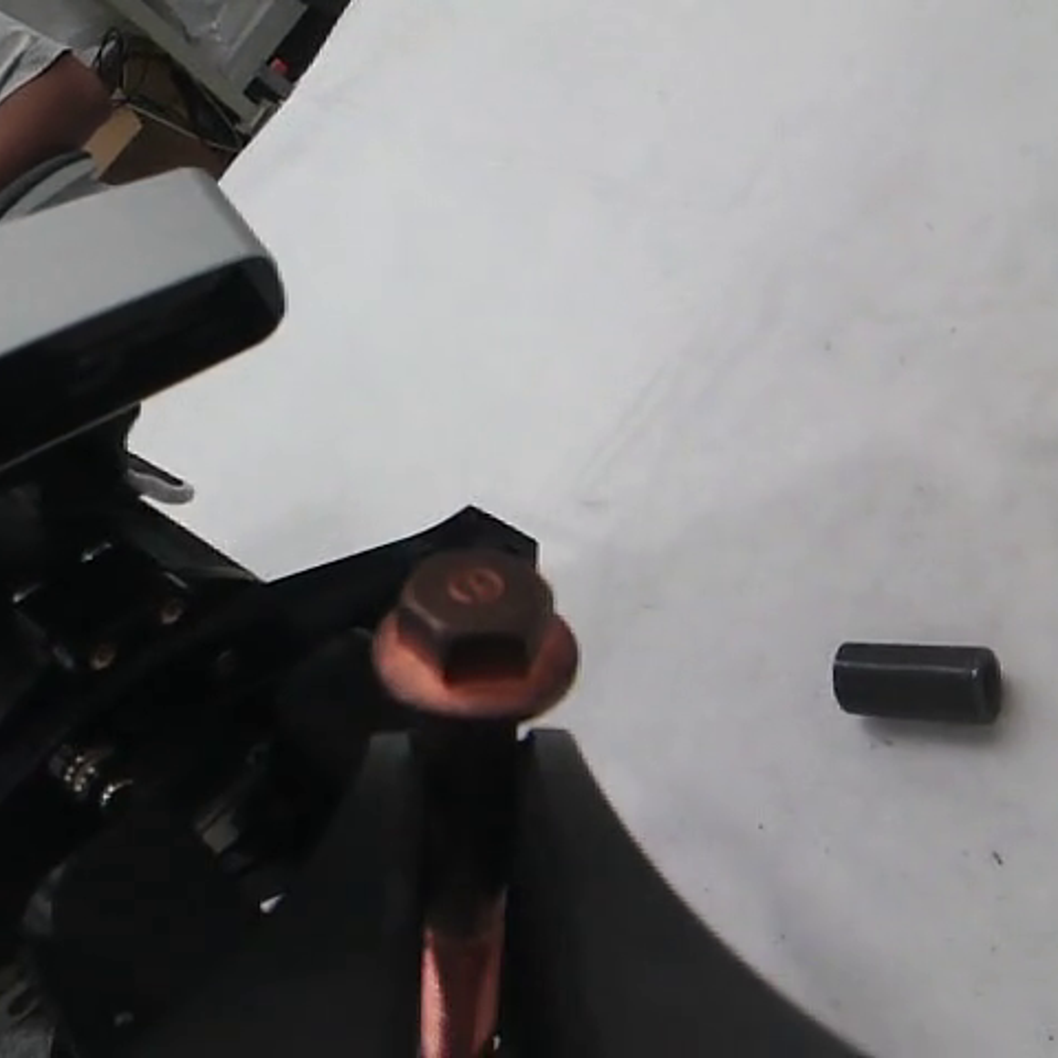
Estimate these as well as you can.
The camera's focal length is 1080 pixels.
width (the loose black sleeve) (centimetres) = 1.7
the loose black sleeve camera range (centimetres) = 25.0
